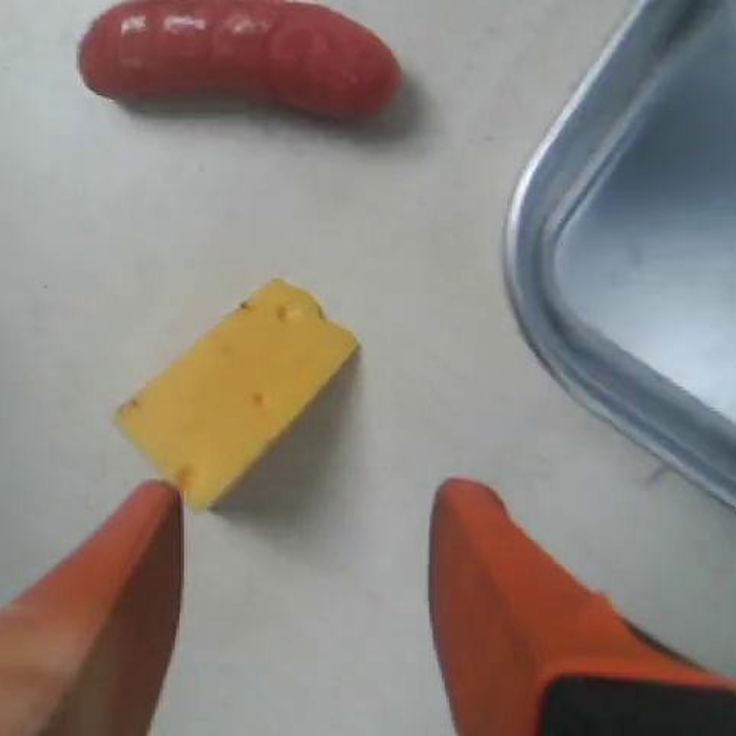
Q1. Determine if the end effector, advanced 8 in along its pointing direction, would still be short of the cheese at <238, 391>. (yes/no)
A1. No.

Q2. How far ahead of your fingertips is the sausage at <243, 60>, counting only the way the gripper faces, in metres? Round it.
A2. 0.12 m.

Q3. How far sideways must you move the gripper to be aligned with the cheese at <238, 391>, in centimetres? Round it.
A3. Left by 2 cm.

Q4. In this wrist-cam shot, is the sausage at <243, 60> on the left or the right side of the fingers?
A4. Left.

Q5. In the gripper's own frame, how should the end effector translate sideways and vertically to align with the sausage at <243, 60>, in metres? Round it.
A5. Left by 0.02 m, up by 0.07 m.

